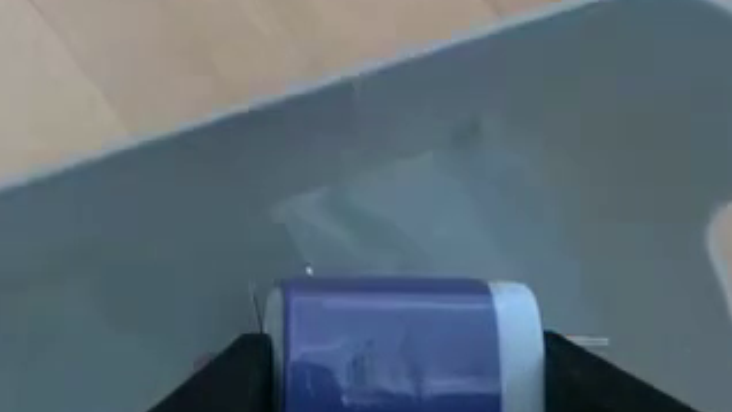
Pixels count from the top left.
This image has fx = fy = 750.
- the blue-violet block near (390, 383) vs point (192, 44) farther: Point (192, 44).
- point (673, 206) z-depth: 20.7 centimetres.
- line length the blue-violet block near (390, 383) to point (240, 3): 13.1 centimetres.
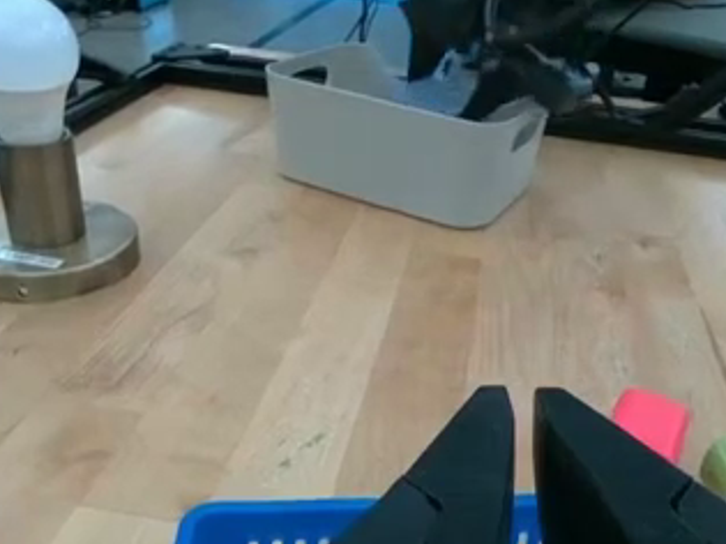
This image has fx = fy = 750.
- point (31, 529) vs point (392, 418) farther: Point (392, 418).
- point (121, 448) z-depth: 33.2 centimetres.
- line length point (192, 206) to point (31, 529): 29.3 centimetres.
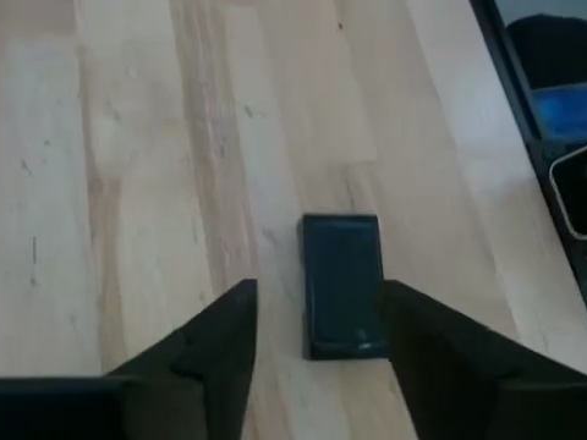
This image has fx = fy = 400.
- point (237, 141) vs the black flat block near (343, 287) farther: Point (237, 141).
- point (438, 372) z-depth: 7.5 centimetres.
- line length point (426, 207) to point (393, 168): 2.7 centimetres.
